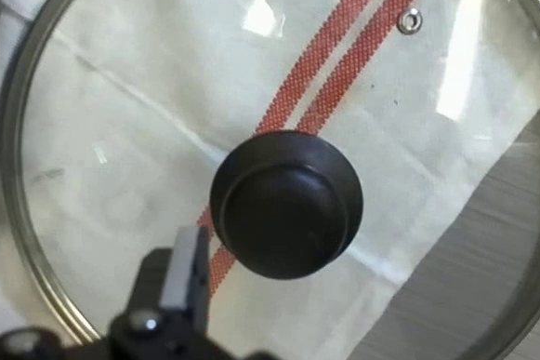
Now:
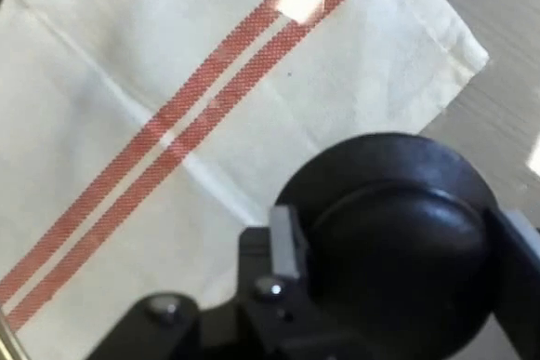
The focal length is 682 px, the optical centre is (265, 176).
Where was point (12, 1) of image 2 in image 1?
[77, 64]
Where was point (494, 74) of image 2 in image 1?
out of view
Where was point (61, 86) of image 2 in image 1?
[139, 143]
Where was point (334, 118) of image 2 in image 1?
[430, 126]
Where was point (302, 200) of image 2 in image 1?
moved
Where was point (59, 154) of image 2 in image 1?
[147, 215]
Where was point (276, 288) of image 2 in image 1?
on the gripper
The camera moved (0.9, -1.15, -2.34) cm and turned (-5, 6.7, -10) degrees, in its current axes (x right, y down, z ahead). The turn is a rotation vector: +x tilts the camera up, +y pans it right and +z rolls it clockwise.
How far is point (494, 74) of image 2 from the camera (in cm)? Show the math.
Same point in image 1: out of view, so can't triangulate
Depth ≈ 31.5 cm
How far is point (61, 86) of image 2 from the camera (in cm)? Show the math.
Same point in image 1: (139, 143)
Lens distortion: small
Corrected for the turn = (139, 143) rotated by (5, -6.7, 10) degrees = (66, 52)
Disparity in y = 52 - 86 = -34 px
Pixels from centre = 52 - 176 = -124 px
Depth = (focal length · move down - pixels from centre · move ahead) / disparity = (682 · (-1.15) - (-124) · (-2.34)) / (-34) = (-784.3 - 290.16) / (-34) = -1074.46 / (-34) = 31.6 cm
